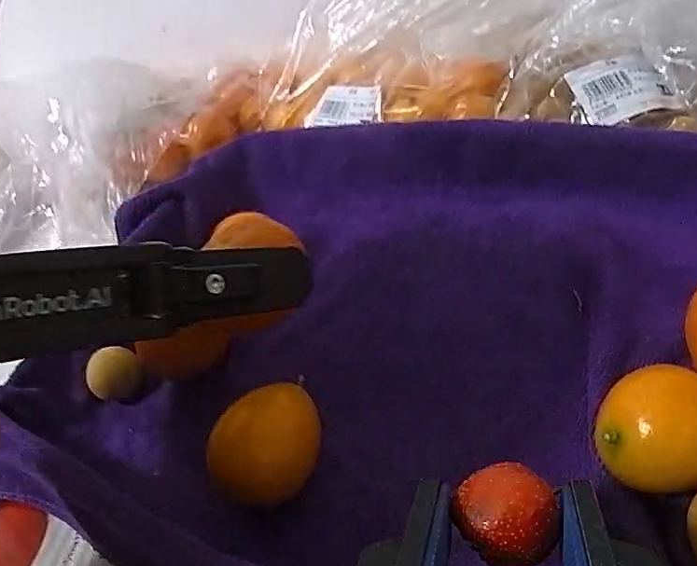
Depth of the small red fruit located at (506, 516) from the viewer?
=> Its depth is about 10.1 centimetres.
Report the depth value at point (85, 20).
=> 53.1 centimetres from the camera.
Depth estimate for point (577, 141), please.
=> The depth is 22.1 centimetres.
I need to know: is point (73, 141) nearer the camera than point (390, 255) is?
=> No.
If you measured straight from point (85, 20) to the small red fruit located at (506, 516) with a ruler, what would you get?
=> Straight line: 63.3 centimetres.
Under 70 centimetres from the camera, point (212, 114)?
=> Yes.
